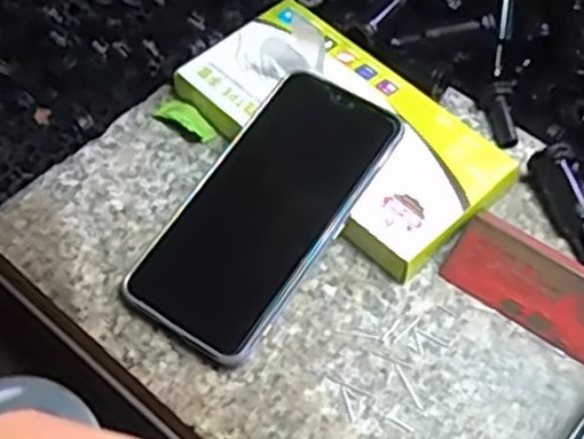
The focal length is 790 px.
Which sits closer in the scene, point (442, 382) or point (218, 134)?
point (442, 382)

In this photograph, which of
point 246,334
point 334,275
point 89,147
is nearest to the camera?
point 246,334

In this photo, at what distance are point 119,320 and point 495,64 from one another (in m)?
0.275

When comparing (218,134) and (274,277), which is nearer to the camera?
(274,277)

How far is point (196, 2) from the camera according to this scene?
0.506m

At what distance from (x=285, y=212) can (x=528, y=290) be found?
0.411 feet

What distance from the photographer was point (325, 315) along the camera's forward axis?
1.290 feet

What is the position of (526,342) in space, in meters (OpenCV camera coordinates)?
(0.115, 0.060, 0.390)

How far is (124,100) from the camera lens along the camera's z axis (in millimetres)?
489

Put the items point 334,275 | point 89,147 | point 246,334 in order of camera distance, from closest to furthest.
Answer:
point 246,334, point 334,275, point 89,147

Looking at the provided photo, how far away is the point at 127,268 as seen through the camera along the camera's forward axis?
0.405 meters

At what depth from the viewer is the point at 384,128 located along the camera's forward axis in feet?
1.360

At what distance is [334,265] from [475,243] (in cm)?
7.2

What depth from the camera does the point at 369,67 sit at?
0.461 meters

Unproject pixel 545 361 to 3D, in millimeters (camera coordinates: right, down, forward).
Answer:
(123, 69, 385)

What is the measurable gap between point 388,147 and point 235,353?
13.3 centimetres

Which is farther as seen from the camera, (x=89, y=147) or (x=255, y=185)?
(x=89, y=147)

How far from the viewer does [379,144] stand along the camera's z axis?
0.409m

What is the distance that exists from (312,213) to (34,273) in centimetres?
14.6

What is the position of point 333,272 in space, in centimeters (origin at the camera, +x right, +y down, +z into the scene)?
(2.1, 2.7, 40.8)

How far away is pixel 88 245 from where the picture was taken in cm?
41.2

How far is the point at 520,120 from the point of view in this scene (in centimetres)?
47.1

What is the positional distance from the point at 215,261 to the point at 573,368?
0.590 ft
